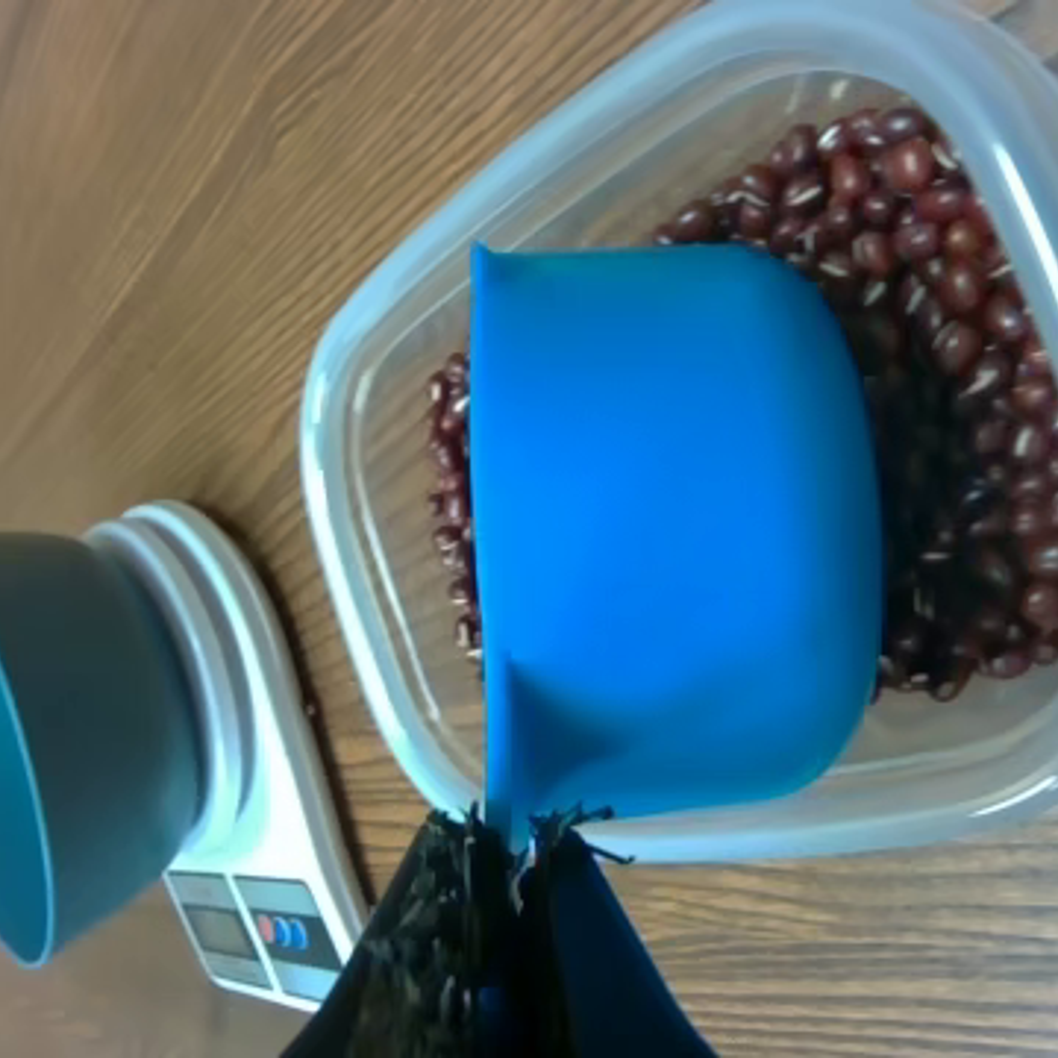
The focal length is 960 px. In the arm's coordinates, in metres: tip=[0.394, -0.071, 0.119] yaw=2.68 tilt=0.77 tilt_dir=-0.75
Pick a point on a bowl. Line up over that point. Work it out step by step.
Bowl: pixel (962, 765)
Going straight down, the gripper lands at: (878, 657)
Error right in the image ≈ 0.021 m
Error up in the image ≈ -0.003 m
Image right, in the arm's axes = (cos(yaw), sin(yaw)) = (cos(2.68), sin(2.68)) = (-0.895, 0.445)
Image up, in the arm's axes = (-sin(yaw), cos(yaw)) = (-0.445, -0.895)
Move = error right * image right + error up * image up = 0.021 * (-0.895, 0.445) + (-0.003) * (-0.445, -0.895) = (-0.017, 0.012) m
New position = tip + move = (0.394, -0.071) + (-0.017, 0.012) = (0.377, -0.059) m
Distance to move = sqrt((-0.017)^2 + 0.012^2) = 0.021 m
Lined up already (within 0.02 m)? 0.021 >= 0.02, so no
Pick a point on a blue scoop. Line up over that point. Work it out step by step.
Blue scoop: pixel (674, 501)
Going straight down, the gripper lands at: (878, 657)
Error right in the image ≈ -0.006 m
Error up in the image ≈ 0.032 m
Image right, in the arm's axes = (cos(yaw), sin(yaw)) = (cos(2.68), sin(2.68)) = (-0.895, 0.445)
Image up, in the arm's axes = (-sin(yaw), cos(yaw)) = (-0.445, -0.895)
Move = error right * image right + error up * image up = -0.006 * (-0.895, 0.445) + 0.032 * (-0.445, -0.895) = (-0.009, -0.031) m
New position = tip + move = (0.394, -0.071) + (-0.009, -0.031) = (0.385, -0.102) m
Distance to move = sqrt((-0.009)^2 + (-0.031)^2) = 0.032 m
Lined up already (within 0.02 m)? 0.032 >= 0.02, so no
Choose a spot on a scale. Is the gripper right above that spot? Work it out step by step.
Scale: pixel (263, 883)
Going straight down, the gripper lands at: (878, 657)
Error right in the image ≈ -0.253 m
Error up in the image ≈ -0.173 m
Image right, in the arm's axes = (cos(yaw), sin(yaw)) = (cos(2.68), sin(2.68)) = (-0.895, 0.445)
Image up, in the arm's axes = (-sin(yaw), cos(yaw)) = (-0.445, -0.895)
Move = error right * image right + error up * image up = -0.253 * (-0.895, 0.445) + (-0.173) * (-0.445, -0.895) = (0.303, 0.042) m
New position = tip + move = (0.394, -0.071) + (0.303, 0.042) = (0.697, -0.029) m
Distance to move = sqrt(0.303^2 + 0.042^2) = 0.306 m
Lined up (within 0.02 m)? 0.306 >= 0.02, so no
